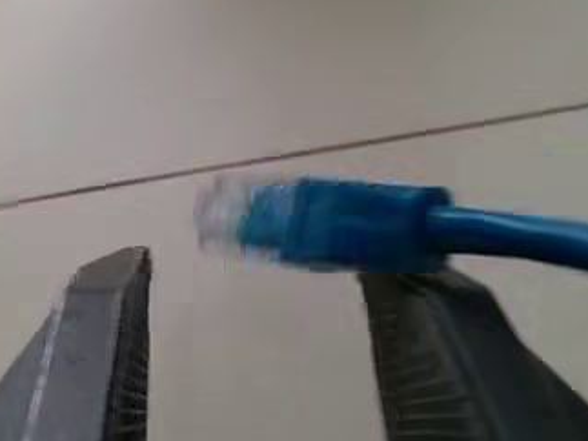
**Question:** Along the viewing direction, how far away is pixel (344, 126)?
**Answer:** 7.8 inches

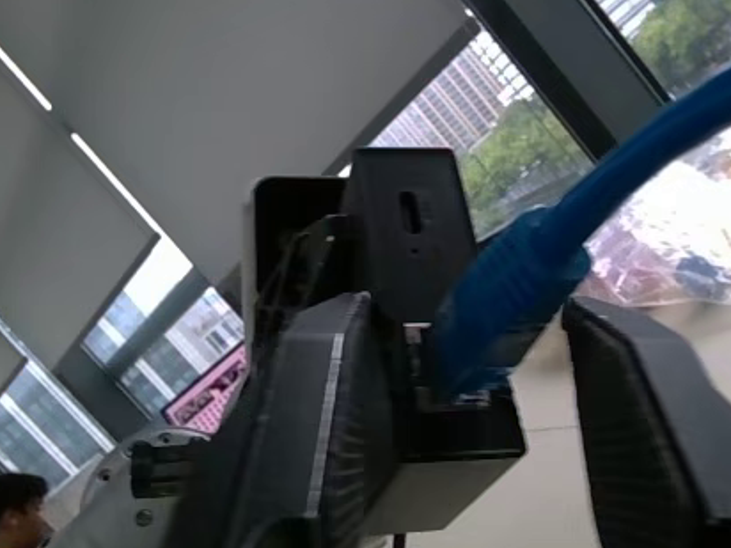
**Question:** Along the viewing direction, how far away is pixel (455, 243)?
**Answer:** 4.7 inches

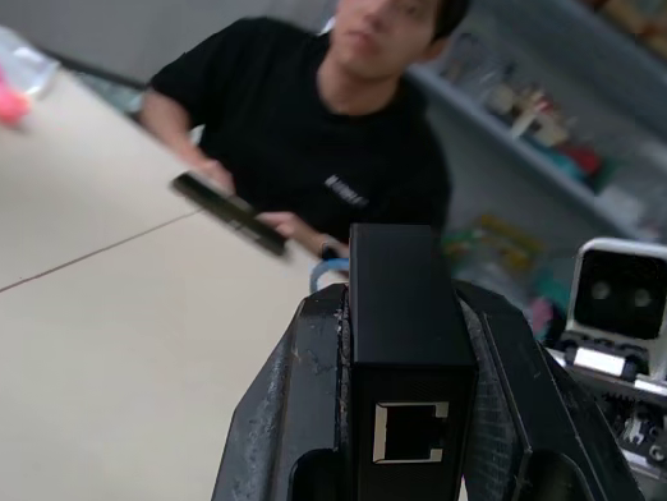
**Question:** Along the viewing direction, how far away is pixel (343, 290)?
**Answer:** 3.4 inches

